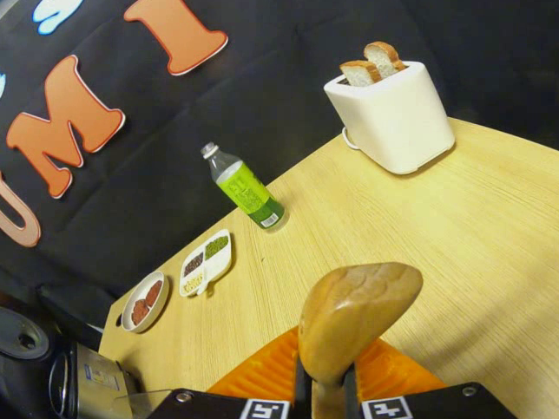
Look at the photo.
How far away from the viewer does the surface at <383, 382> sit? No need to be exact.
8cm
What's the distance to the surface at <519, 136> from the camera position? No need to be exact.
52cm
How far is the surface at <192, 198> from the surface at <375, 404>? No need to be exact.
73cm
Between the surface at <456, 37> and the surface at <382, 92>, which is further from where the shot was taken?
the surface at <456, 37>
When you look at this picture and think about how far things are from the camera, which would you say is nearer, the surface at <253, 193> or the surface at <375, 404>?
the surface at <375, 404>
